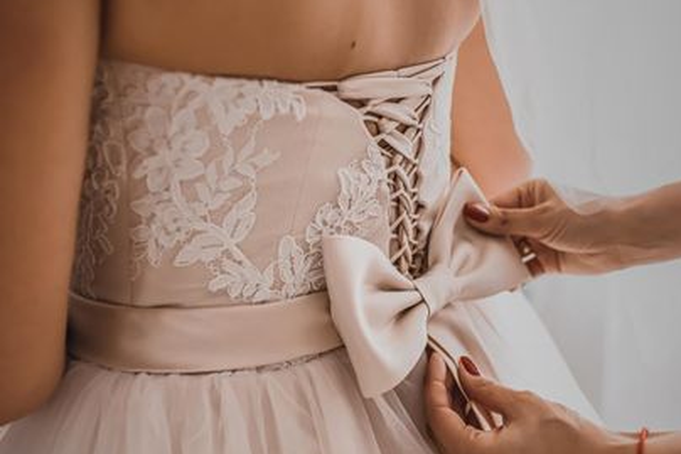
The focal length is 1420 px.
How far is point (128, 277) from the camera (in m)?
0.95
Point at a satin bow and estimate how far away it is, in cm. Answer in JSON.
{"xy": [407, 302], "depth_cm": 100.2}
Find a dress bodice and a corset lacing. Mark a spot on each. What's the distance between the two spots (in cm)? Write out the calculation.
Dress bodice: at (253, 179), depth ≈ 94.0 cm
Corset lacing: at (398, 145), depth ≈ 100.1 cm
Difference in the image plane ≈ 9.8 cm
Depth difference = 100.1 - 94.0 = 6.1 cm
Total distance = √(difference in the image plane² + depth difference²) = √(9.8² + 6.1²) = 11.5 cm
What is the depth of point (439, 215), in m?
1.08
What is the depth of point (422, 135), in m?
1.03
